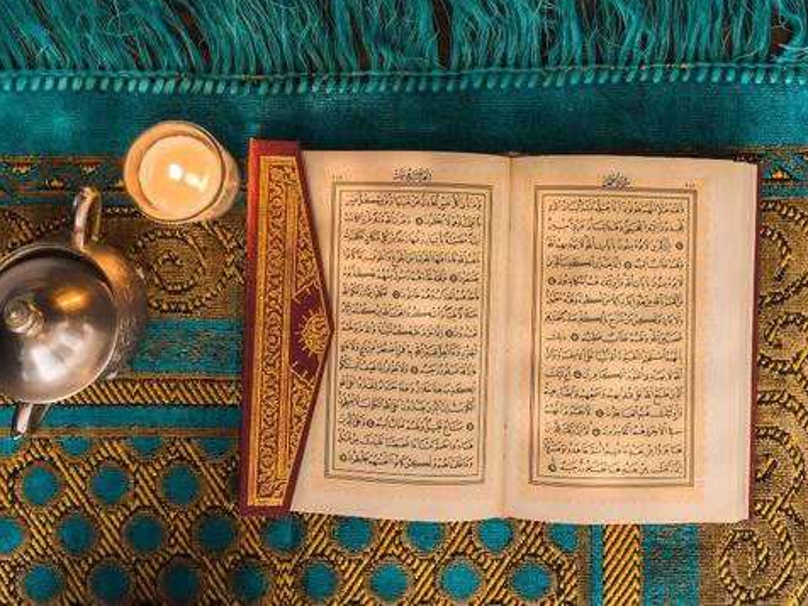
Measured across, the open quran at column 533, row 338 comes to 27.2 cm.
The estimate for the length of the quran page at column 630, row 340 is 23.3 cm.
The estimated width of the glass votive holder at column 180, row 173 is 6.6 cm.
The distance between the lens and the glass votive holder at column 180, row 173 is 81.4 cm.
